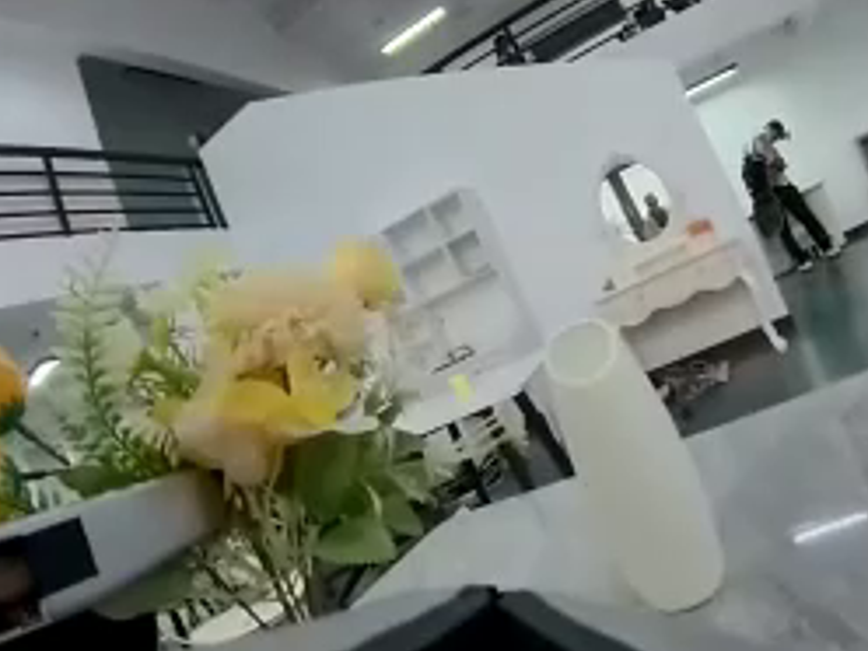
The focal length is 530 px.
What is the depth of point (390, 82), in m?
3.94
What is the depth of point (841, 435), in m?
0.45
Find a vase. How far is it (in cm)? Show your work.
Position in the image: (624, 463)
Edges: (587, 490), (684, 441)
Span in pixels = sqrt((684 - 587)^2 + (490 - 441)^2) = 109 px
Physical span: about 7.3 cm
Depth = focal length * physical span / span in pixels = 530 * 7.3 / 109 = 35.5 cm
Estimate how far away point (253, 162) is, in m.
4.55
